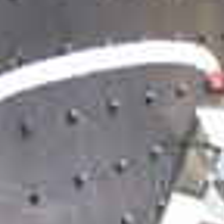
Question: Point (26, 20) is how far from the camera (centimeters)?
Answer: 15.4 centimeters.

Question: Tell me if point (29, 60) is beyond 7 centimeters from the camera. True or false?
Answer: True.

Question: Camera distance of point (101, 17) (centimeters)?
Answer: 17.4 centimeters.

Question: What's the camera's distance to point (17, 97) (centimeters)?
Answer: 15.1 centimeters.

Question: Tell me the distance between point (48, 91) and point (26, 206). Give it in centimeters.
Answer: 4.3 centimeters.

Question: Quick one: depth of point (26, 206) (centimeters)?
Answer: 15.3 centimeters.

